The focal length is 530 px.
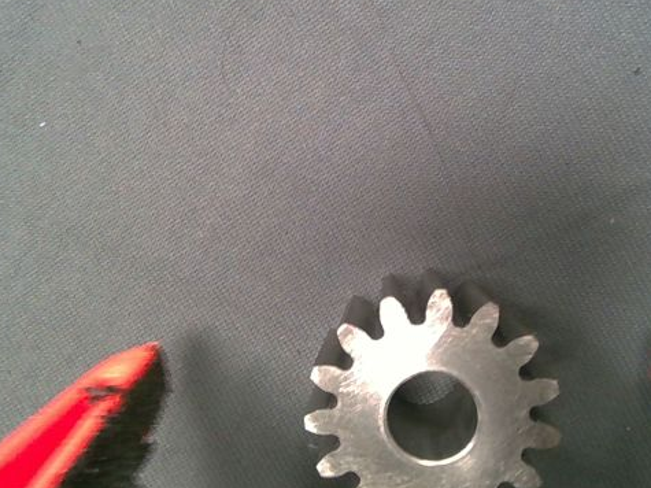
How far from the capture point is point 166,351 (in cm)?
11.7

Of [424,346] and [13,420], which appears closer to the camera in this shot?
[424,346]

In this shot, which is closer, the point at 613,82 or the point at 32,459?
the point at 32,459

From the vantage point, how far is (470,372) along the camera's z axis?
0.277ft

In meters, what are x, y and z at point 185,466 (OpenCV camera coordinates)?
(-0.030, 0.049, 0.120)

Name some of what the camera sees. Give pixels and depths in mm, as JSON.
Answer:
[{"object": "smaller gear", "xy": [431, 418], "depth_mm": 102}]

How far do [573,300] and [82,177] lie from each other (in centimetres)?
10.6

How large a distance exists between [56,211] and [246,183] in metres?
0.042

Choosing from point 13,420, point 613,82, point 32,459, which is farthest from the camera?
point 13,420

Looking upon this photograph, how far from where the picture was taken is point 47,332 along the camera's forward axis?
121 mm

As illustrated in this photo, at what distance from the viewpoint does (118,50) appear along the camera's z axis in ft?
0.364

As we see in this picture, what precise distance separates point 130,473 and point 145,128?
0.216ft

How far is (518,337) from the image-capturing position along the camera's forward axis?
84mm

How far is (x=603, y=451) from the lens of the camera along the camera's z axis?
0.107 metres

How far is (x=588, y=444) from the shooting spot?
0.107 metres

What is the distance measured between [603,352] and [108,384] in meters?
0.093

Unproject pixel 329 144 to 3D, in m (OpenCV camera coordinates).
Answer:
(0.001, -0.020, 0.108)

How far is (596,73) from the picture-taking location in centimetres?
10.0
